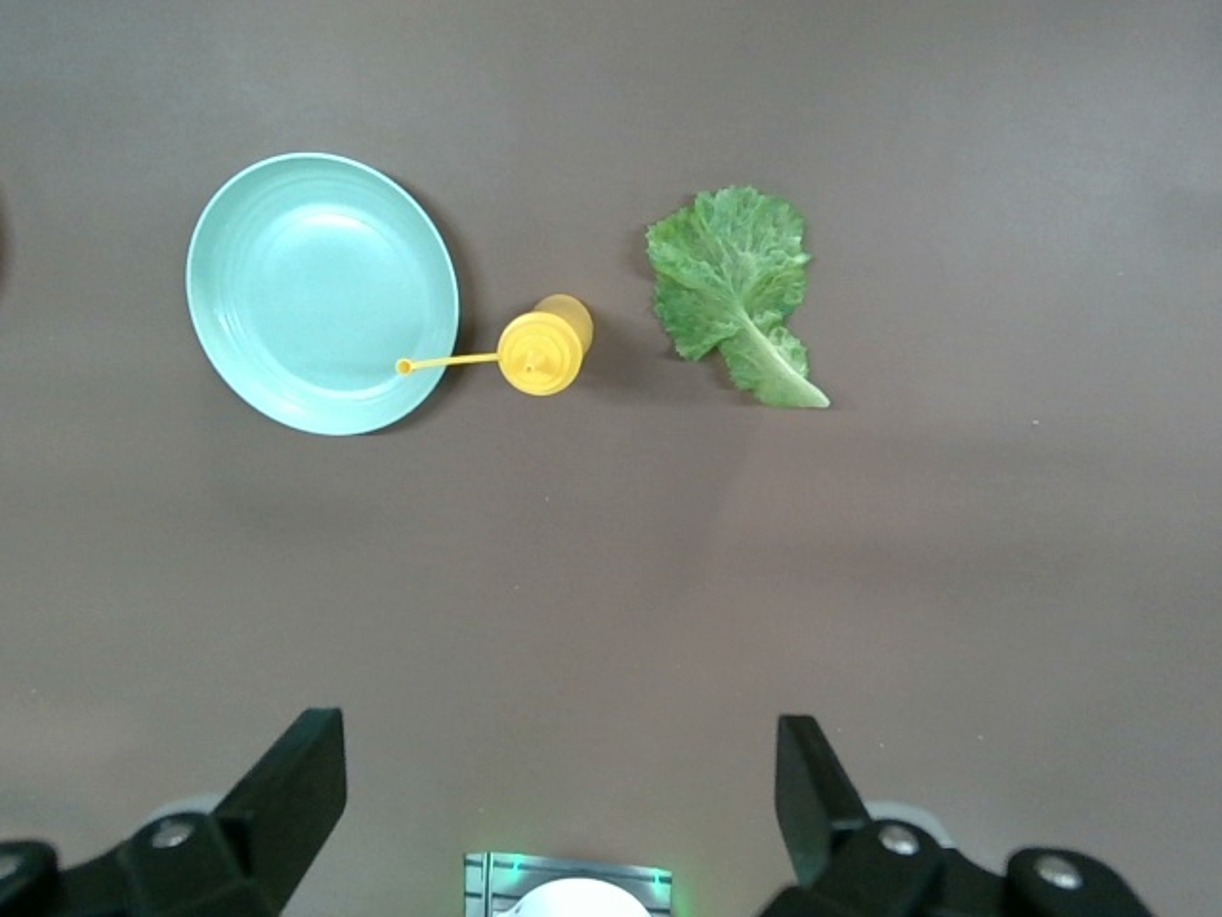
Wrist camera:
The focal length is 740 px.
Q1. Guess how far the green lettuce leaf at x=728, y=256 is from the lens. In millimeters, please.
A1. 518

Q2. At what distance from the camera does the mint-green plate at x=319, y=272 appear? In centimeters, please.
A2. 54.3

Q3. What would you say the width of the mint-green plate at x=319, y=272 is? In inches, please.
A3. 7.7

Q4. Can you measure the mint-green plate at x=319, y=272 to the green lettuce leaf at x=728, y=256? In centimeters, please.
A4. 29.8

